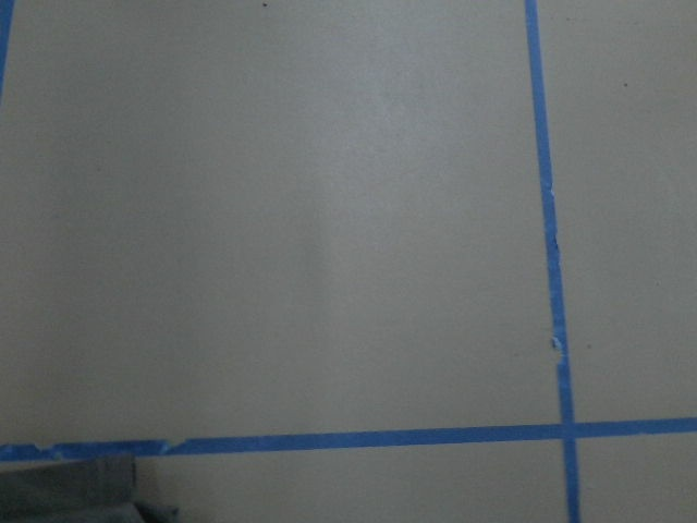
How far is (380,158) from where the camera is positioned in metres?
0.372

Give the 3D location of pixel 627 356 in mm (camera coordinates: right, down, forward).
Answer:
(200, 70, 362)

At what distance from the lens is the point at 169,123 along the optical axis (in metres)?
0.359

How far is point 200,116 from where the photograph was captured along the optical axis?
36.3 centimetres

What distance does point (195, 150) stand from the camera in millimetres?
358

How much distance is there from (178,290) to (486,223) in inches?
8.77

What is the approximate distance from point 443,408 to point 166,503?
18.6 cm

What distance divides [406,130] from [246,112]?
11.9cm

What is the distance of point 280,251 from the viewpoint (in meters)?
0.350

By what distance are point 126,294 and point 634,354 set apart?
0.357 m

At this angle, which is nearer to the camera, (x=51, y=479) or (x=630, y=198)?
(x=51, y=479)

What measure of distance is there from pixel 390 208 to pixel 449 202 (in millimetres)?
44

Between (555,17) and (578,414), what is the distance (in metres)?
0.313

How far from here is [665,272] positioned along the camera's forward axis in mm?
378

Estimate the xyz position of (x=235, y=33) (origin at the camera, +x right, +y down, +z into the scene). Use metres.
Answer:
(-0.086, -0.171, 0.379)

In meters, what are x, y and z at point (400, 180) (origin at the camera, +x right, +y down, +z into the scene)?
(0.037, -0.058, 0.370)

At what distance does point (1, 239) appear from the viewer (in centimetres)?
33.1

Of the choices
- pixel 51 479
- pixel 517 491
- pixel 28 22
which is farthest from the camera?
pixel 28 22

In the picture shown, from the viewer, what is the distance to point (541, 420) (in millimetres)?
346

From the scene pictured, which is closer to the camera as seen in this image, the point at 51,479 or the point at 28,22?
the point at 51,479

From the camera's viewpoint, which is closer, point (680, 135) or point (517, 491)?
point (517, 491)

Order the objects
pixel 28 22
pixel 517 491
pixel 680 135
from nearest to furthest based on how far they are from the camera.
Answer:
pixel 517 491 < pixel 28 22 < pixel 680 135

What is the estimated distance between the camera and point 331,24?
1.278 feet
